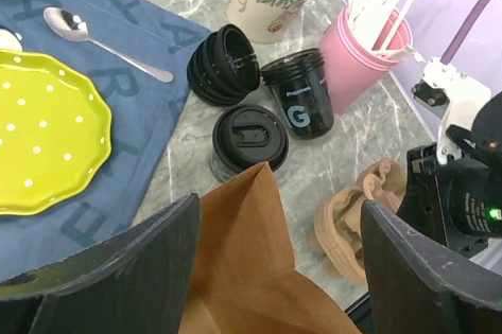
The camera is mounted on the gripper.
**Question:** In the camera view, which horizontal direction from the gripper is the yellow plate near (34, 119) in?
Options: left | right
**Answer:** left

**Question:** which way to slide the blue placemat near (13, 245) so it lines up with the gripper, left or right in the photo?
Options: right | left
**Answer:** right

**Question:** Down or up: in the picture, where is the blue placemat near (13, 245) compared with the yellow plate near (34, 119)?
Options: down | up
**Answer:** down

